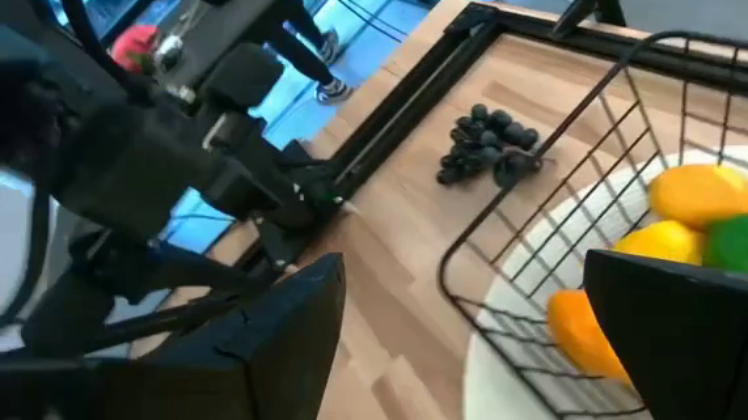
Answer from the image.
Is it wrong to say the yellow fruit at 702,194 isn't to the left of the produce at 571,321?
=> no
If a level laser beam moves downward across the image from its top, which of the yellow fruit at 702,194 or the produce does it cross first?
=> the yellow fruit
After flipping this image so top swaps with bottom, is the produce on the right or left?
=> right
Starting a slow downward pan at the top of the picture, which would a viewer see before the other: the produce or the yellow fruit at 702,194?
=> the yellow fruit
